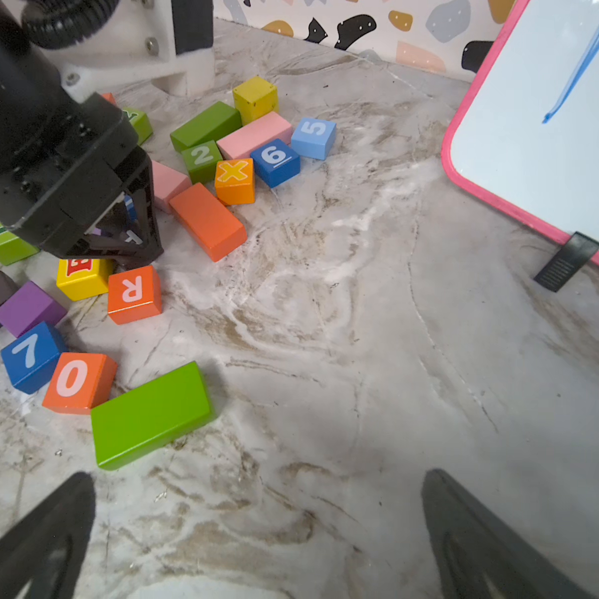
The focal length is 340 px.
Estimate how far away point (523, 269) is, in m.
0.207
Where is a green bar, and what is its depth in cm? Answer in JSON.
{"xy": [150, 415], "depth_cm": 17.3}
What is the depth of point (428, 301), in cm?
20.3
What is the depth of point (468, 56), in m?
0.329
